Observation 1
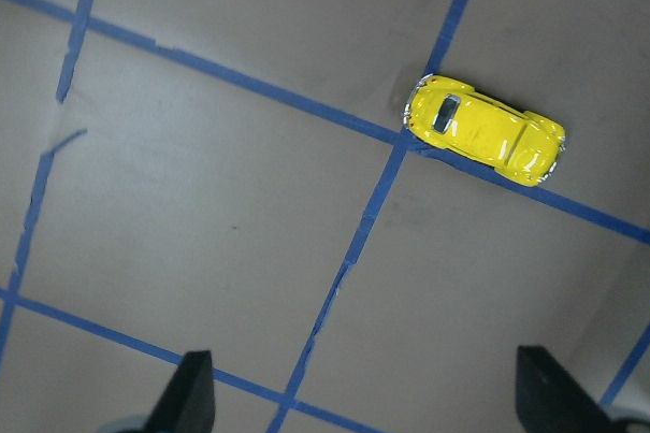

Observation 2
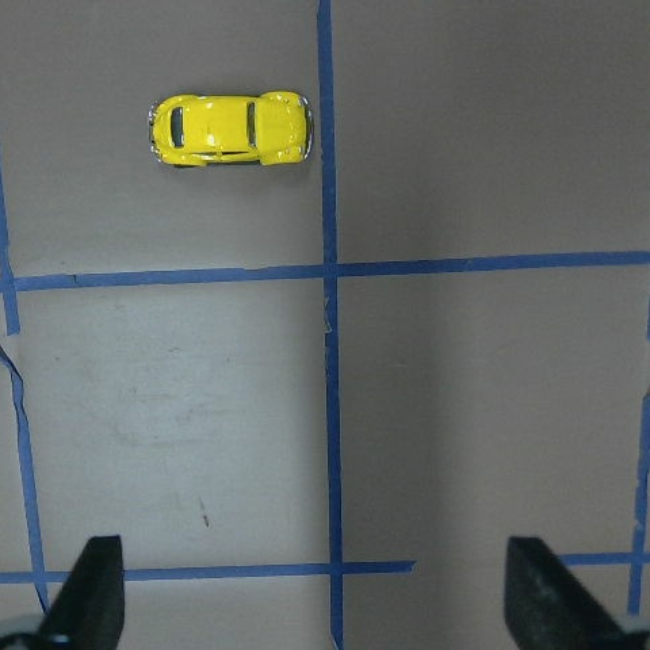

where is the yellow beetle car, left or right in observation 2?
left

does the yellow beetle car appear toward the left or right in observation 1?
right

